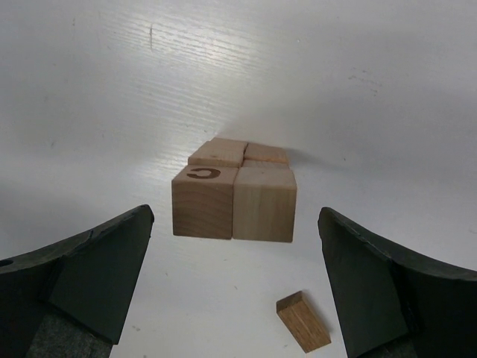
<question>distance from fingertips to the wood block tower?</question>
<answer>The fingertips are 1.6 centimeters from the wood block tower.</answer>
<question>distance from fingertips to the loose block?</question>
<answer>The fingertips are 19.2 centimeters from the loose block.</answer>
